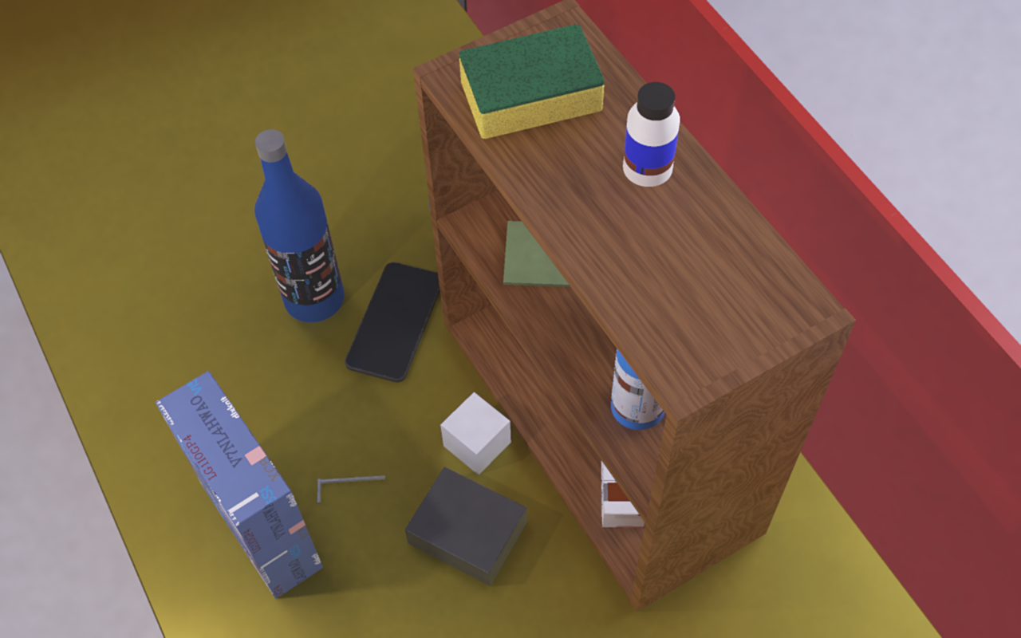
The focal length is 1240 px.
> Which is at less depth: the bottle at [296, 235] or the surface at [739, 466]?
The surface at [739, 466]
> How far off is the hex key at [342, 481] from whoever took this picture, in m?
1.41 m
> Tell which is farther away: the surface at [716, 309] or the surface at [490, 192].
The surface at [490, 192]
